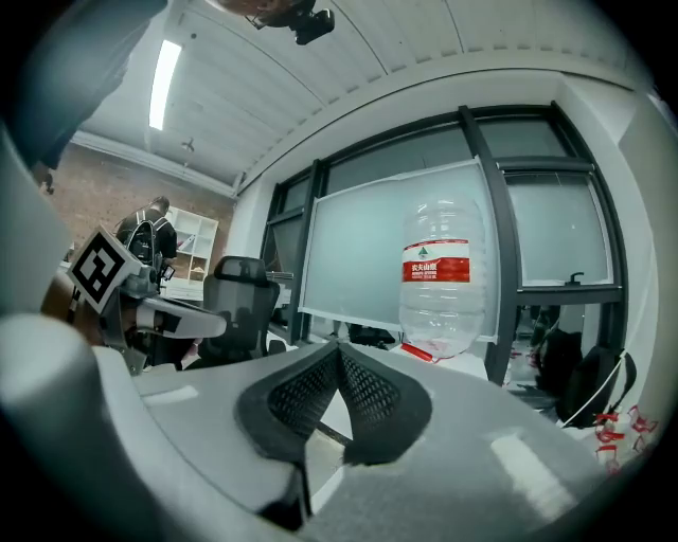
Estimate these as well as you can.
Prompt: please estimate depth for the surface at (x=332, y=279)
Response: 138.4 cm

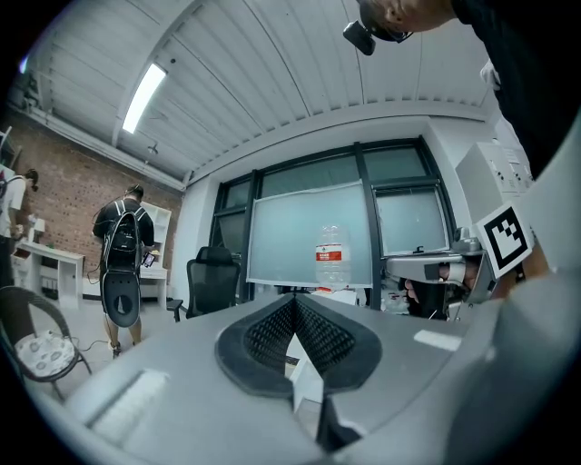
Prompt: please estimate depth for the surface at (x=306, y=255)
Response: 156.7 cm

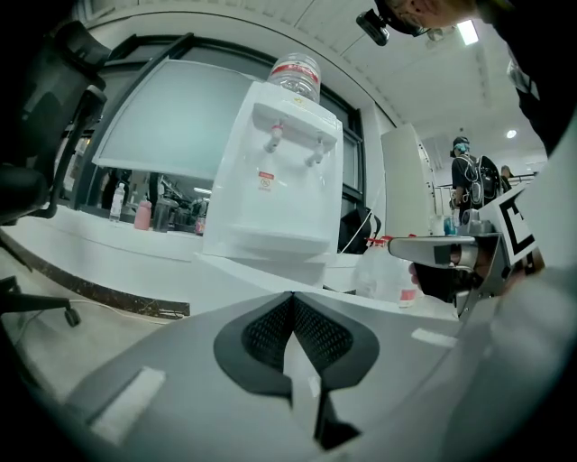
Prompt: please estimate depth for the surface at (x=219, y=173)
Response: 21.8 cm

